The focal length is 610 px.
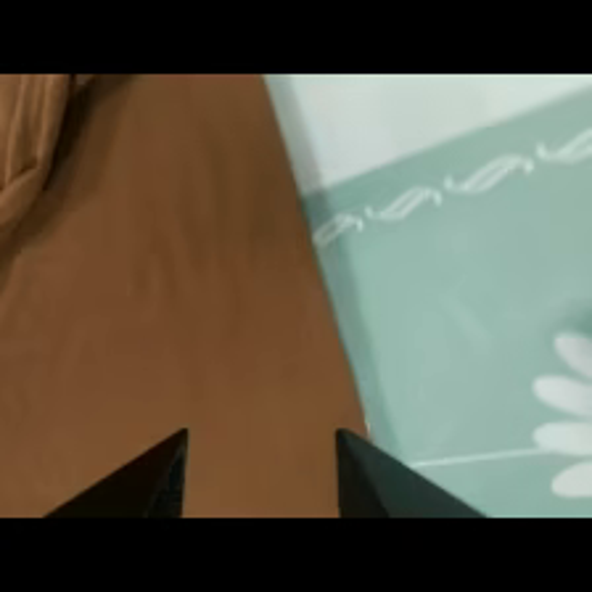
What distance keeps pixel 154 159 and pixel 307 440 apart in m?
0.17

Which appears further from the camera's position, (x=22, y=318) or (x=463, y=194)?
(x=22, y=318)

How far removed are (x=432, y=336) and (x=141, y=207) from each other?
0.17 meters

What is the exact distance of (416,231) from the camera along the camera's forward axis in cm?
25.5

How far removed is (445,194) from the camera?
0.806 ft

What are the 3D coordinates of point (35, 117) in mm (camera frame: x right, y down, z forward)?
(-124, -119, 340)

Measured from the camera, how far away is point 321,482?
0.31 metres

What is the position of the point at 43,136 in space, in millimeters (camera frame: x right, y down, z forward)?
(-119, -108, 340)

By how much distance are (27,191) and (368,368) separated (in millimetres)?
225

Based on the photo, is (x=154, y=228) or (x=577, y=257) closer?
(x=577, y=257)

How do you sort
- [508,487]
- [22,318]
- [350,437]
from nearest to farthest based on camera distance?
[350,437] → [508,487] → [22,318]

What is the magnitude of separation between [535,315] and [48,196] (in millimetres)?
272

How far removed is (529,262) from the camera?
23.4 centimetres

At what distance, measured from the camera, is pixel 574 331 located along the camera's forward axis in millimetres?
232

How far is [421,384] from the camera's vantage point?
0.27 metres

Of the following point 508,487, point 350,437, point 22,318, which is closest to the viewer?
point 350,437

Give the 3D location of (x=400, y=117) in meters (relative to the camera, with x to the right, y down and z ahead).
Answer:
(0.059, -0.087, 0.249)

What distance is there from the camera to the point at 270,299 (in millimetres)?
298

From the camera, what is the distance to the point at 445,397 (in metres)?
0.27

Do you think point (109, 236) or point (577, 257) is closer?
point (577, 257)

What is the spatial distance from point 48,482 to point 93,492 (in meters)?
0.30

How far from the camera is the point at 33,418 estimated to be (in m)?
0.41

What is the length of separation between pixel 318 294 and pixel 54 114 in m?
0.18
